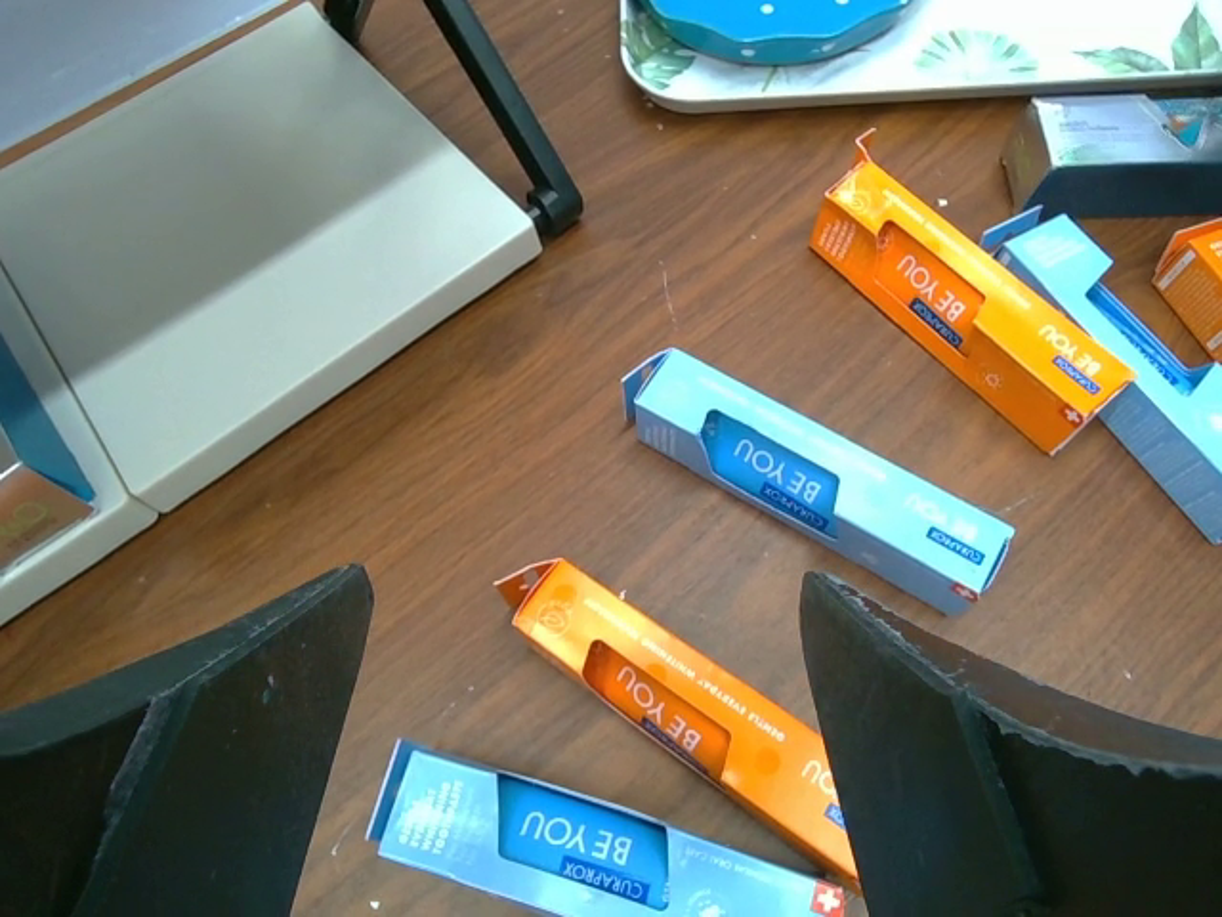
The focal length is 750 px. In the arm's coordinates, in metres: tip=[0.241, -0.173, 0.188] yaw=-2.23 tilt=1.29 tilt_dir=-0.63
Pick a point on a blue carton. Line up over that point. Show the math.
Blue carton: at (936, 545)
Going straight down, the gripper lands at: (635, 700)
Offset right in the image ≈ 0.119 m
Offset up in the image ≈ 0.054 m
Image right, in the arm's axes = (cos(yaw), sin(yaw)) = (cos(-2.23), sin(-2.23)) = (-0.612, -0.790)
Image up, in the arm's axes = (-sin(yaw), cos(yaw)) = (0.790, -0.612)
Move = offset right * image right + offset up * image up = 0.119 * (-0.612, -0.790) + 0.054 * (0.790, -0.612) = (-0.030, -0.127) m
Goal = tip + move = (0.241, -0.173) + (-0.030, -0.127) = (0.211, -0.300) m
Distance to move = sqrt((-0.030)^2 + (-0.127)^2) = 0.130 m
Already lined up (within 0.02 m)? 0.130 >= 0.02, so no
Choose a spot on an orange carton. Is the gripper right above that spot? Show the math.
Orange carton: at (1024, 358)
Going straight down, the gripper lands at: (635, 700)
Offset right in the image ≈ 0.171 m
Offset up in the image ≈ 0.137 m
Image right, in the arm's axes = (cos(yaw), sin(yaw)) = (cos(-2.23), sin(-2.23)) = (-0.612, -0.790)
Image up, in the arm's axes = (-sin(yaw), cos(yaw)) = (0.790, -0.612)
Move = offset right * image right + offset up * image up = 0.171 * (-0.612, -0.790) + 0.137 * (0.790, -0.612) = (0.004, -0.219) m
Goal = tip + move = (0.241, -0.173) + (0.004, -0.219) = (0.245, -0.392) m
Distance to move = sqrt(0.004^2 + (-0.219)^2) = 0.219 m
Lined up (within 0.02 m)? 0.219 >= 0.02, so no
